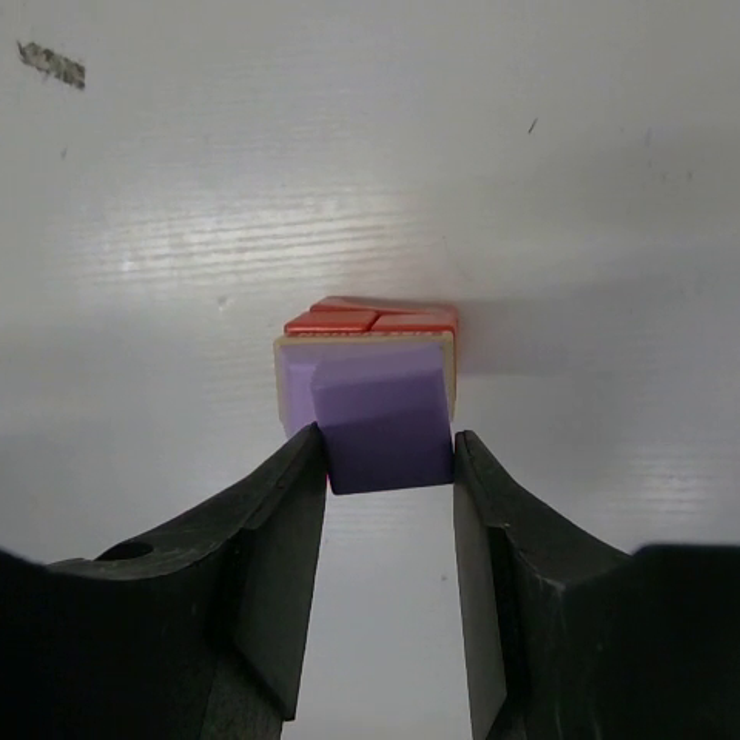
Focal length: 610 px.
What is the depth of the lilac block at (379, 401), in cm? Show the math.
Physical span ≈ 3.2 cm
Edges: (375, 354), (389, 489)
Span in the image = sqrt((389 - 375)^2 + (489 - 354)^2) = 136 px
Depth = focal length * physical span / span in the image = 610 * 3.2 / 136 = 14.4 cm
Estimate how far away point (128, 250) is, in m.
0.272
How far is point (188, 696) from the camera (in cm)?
6.5
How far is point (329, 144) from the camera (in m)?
0.254
